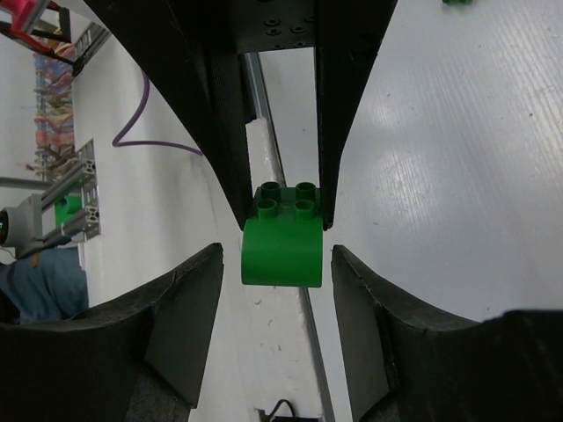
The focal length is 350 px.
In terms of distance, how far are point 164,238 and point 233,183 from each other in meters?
0.56

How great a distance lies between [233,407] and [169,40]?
1.800 ft

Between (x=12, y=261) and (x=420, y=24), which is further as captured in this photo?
(x=12, y=261)

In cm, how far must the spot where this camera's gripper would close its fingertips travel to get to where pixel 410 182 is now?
26.8

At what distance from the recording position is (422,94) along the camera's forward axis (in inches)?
14.72

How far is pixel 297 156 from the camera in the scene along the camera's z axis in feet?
1.53

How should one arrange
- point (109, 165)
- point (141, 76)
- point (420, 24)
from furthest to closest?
point (109, 165)
point (141, 76)
point (420, 24)

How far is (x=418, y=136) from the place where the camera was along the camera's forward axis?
373 millimetres

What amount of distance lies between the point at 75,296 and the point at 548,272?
98.2 centimetres

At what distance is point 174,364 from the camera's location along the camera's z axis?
9.2 centimetres

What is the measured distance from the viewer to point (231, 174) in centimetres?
12.6

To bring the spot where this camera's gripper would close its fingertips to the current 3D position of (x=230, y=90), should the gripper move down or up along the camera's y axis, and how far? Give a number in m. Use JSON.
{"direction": "up", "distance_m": 0.063}

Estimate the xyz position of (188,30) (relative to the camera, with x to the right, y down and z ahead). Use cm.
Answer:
(-2.6, -4.7, 9.0)

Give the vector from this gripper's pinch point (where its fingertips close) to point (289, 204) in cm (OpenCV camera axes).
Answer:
(0.6, -2.1, 0.0)

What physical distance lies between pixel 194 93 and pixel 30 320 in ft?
3.38

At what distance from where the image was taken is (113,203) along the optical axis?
758 mm

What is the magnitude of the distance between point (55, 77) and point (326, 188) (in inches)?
95.04

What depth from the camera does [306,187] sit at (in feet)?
0.52

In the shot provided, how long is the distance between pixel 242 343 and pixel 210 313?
1.352ft

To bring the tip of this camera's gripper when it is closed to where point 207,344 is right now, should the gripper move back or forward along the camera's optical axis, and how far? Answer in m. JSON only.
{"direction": "back", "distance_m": 0.022}

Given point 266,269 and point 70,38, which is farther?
point 70,38

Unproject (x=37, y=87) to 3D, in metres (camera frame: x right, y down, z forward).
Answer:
(-1.483, -0.720, 2.014)

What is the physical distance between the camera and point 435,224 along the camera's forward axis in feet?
1.17

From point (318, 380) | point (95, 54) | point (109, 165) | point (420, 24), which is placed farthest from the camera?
point (95, 54)

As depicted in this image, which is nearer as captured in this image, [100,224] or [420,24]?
[420,24]

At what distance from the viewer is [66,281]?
2.835 ft

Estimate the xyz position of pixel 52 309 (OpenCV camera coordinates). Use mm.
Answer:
(-613, 261, 886)
